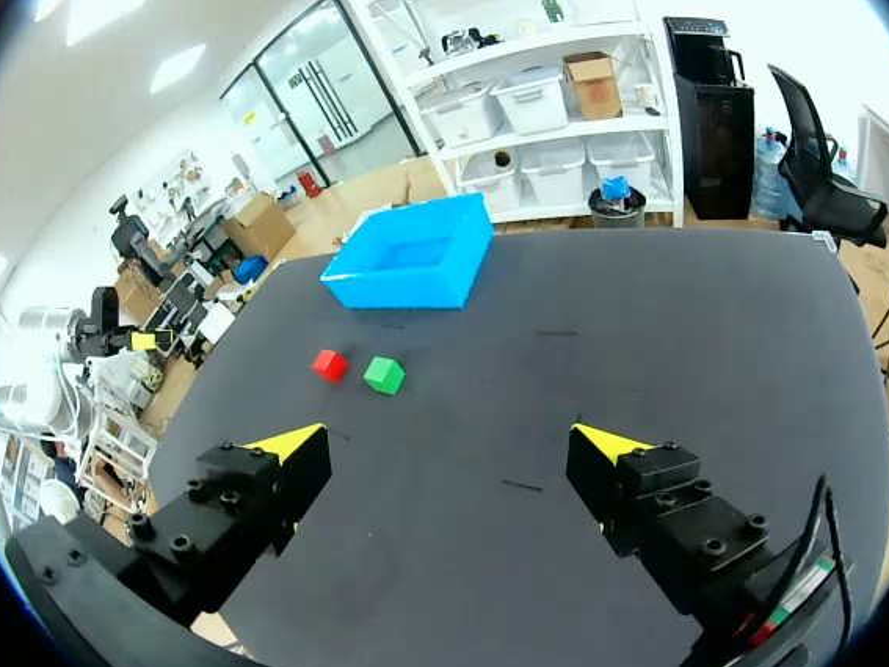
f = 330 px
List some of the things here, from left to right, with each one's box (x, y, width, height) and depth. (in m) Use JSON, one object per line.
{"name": "cardboard box", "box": [220, 193, 75, 68], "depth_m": 3.009}
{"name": "red cube", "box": [312, 350, 36, 33], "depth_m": 0.406}
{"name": "blue plastic box", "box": [320, 193, 174, 116], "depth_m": 0.528}
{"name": "green cube", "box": [364, 356, 41, 39], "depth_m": 0.352}
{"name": "white storage bin", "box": [420, 83, 83, 65], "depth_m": 1.247}
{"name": "white metal shelf", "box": [439, 113, 230, 47], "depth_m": 1.272}
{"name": "white storage bin", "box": [459, 151, 63, 64], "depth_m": 1.520}
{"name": "white storage bin", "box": [492, 66, 76, 69], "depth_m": 1.083}
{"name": "white storage bin", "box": [521, 138, 65, 68], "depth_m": 1.357}
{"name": "cardboard box", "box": [564, 52, 58, 69], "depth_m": 0.944}
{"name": "white storage bin", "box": [586, 132, 69, 66], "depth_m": 1.248}

